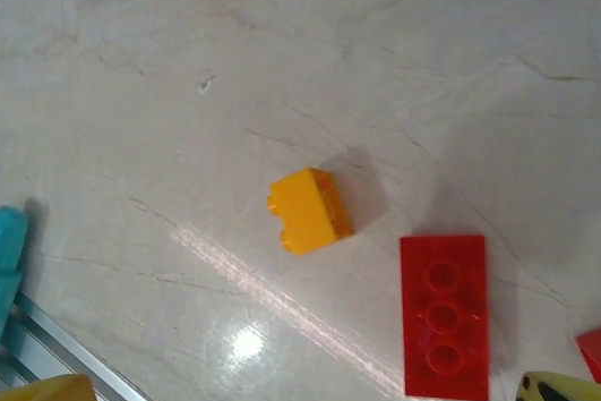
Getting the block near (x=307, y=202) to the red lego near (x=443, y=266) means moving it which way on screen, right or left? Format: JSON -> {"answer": "right"}
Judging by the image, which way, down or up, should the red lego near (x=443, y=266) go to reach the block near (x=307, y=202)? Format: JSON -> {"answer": "up"}
